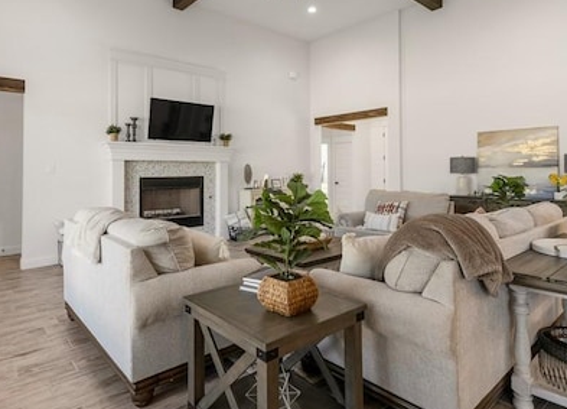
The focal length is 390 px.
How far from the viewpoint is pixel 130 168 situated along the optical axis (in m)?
5.73

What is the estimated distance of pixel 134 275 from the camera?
7.00 ft

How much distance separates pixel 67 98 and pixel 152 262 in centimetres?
400

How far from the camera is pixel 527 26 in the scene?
5.16 m

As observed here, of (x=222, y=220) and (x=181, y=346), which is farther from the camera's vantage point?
(x=222, y=220)

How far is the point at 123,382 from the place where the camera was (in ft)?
7.81

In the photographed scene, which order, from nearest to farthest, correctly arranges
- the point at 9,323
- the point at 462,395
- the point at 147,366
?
1. the point at 462,395
2. the point at 147,366
3. the point at 9,323

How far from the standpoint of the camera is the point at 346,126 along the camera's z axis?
894 centimetres

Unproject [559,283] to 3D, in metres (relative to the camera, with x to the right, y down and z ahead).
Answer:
(1.26, 0.35, 1.85)

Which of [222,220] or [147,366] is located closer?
[147,366]

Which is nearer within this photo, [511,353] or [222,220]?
[511,353]

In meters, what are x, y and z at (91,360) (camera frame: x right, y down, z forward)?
(-1.24, 0.99, 2.65)

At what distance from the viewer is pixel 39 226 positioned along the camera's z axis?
501cm

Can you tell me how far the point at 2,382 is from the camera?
241 cm

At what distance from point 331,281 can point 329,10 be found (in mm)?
5843

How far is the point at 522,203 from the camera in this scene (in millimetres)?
4921

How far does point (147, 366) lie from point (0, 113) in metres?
5.39

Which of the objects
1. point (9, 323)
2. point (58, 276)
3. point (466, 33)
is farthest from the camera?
point (466, 33)

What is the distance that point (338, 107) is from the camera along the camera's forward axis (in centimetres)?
768

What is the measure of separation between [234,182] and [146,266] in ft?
16.3

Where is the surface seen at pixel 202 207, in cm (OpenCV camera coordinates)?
(-138, 1, 669)

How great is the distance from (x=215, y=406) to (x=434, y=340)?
107cm

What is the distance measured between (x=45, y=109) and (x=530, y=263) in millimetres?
5464
